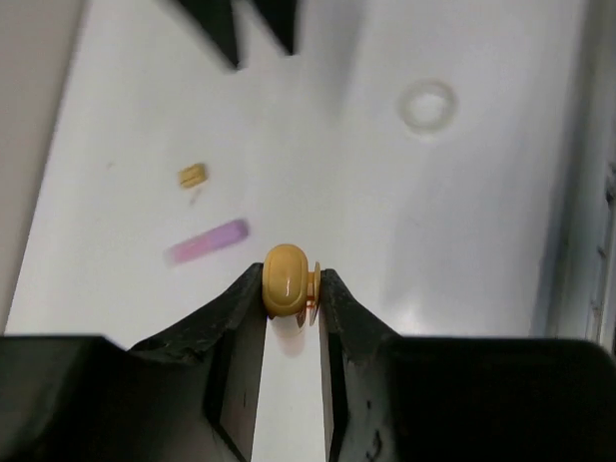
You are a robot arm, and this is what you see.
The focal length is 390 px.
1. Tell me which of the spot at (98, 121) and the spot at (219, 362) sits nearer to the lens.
The spot at (219, 362).
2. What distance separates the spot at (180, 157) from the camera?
51.3 cm.
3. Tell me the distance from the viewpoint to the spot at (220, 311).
9.6 cm.
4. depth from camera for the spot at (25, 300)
59.6 cm.
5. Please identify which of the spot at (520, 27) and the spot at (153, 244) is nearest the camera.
The spot at (520, 27).
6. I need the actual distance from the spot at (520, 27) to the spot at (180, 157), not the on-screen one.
40.9 cm.
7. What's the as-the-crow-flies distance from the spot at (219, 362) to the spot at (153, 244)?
47.6 cm.
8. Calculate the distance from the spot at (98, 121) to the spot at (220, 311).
60.2 cm.
